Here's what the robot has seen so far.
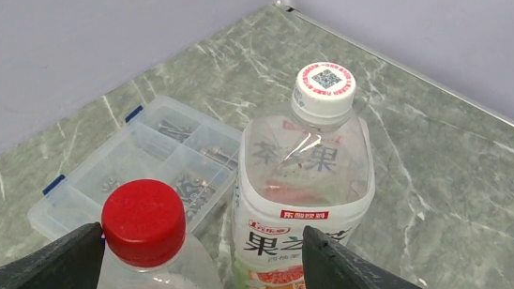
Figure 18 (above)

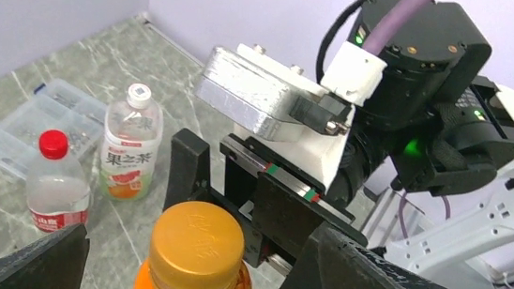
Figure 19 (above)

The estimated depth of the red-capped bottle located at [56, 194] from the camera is 519 mm.
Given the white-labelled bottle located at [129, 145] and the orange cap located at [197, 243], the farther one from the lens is the white-labelled bottle.
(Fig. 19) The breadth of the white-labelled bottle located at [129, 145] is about 79 mm.
